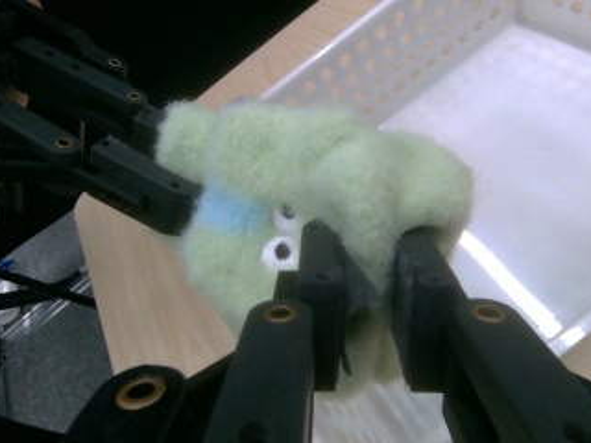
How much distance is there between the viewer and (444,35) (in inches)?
11.13

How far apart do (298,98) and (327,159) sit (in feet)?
0.628

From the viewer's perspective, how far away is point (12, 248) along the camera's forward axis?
141.4cm

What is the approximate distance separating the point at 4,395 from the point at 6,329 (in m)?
0.239

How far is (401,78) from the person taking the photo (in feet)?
0.957

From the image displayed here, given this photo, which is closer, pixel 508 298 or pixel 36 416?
pixel 508 298

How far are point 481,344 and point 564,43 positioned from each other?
306mm

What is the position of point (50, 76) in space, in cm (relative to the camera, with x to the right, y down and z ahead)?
(-9.4, -5.6, 16.1)

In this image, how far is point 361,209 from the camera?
0.082 metres

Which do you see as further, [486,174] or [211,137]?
[486,174]

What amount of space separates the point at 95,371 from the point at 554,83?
4.137ft

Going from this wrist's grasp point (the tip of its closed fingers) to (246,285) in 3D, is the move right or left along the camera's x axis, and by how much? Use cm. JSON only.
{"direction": "left", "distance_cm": 2.8}

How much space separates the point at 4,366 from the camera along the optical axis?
1.323 m

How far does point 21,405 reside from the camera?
121.3 cm

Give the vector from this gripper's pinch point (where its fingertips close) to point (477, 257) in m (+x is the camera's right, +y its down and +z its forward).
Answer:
(0.092, 0.015, 0.120)

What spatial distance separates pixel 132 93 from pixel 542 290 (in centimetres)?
22.1

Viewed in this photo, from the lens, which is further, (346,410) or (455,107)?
(455,107)

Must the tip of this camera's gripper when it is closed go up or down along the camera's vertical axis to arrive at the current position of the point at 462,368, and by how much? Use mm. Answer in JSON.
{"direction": "down", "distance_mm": 18}

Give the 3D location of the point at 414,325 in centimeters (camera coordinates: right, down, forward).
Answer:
(2.2, 1.9, 7.3)

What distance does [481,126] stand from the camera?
0.270 meters

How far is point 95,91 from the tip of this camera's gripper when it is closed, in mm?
121

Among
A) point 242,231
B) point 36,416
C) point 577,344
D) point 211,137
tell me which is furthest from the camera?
point 36,416

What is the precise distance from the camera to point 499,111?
0.270 meters

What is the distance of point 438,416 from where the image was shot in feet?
0.659

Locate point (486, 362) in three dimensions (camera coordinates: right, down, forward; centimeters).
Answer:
(2.7, 2.0, 5.4)

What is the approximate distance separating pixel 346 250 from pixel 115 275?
323 mm

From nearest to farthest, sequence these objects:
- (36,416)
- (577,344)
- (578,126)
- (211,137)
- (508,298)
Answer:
1. (211,137)
2. (577,344)
3. (508,298)
4. (578,126)
5. (36,416)
